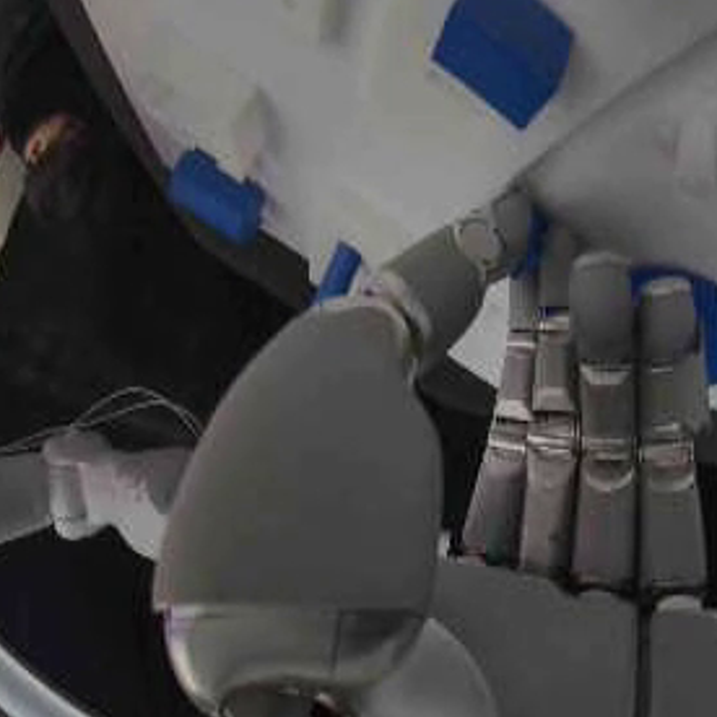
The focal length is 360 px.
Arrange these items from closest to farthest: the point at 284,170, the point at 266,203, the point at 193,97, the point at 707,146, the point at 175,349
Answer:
the point at 707,146, the point at 193,97, the point at 284,170, the point at 266,203, the point at 175,349

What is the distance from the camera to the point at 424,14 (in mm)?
64

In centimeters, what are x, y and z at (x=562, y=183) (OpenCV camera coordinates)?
(5.6, -4.1, 8.4)

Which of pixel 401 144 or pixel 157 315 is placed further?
pixel 157 315

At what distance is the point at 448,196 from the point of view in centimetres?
12.0

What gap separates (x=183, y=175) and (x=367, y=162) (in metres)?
0.142

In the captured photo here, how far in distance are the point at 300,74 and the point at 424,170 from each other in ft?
0.175

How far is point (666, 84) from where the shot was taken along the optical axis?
0.043 meters

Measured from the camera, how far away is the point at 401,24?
0.071 m

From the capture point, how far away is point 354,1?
7.7 centimetres

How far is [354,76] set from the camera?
0.328 feet

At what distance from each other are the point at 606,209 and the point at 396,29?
0.232 ft

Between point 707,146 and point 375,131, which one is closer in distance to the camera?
point 707,146

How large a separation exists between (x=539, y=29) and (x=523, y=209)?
0.053 meters

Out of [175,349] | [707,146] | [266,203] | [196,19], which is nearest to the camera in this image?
[707,146]

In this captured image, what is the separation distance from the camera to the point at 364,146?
0.417 ft

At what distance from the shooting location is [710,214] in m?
0.056

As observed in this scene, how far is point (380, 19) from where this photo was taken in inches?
2.98

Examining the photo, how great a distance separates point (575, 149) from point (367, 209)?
0.347 feet

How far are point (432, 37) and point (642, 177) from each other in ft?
0.196

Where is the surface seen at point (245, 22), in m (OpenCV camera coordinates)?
(-0.044, -0.089, 0.098)

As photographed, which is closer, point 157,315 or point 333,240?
point 333,240

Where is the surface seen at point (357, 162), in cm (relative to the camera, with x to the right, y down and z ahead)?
(-0.3, -6.5, 13.9)
